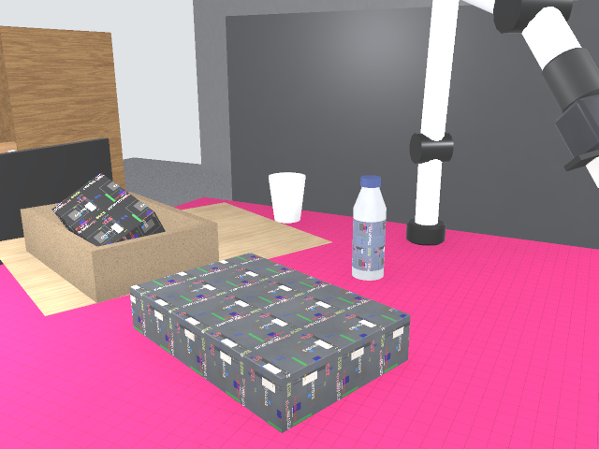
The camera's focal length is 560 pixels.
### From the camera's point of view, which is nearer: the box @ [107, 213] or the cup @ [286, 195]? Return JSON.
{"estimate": "box"}

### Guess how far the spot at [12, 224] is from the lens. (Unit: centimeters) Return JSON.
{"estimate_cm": 126.5}

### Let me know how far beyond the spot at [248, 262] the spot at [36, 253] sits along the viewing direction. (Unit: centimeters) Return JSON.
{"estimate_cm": 17.6}

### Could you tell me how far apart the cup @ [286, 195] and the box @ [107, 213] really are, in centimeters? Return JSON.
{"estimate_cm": 37.5}

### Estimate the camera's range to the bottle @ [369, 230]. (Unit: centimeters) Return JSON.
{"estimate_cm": 81.7}

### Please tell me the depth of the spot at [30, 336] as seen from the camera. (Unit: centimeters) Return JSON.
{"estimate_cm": 67.2}

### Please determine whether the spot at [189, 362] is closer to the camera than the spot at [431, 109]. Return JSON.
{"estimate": true}

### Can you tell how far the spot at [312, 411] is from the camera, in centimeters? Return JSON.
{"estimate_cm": 51.5}

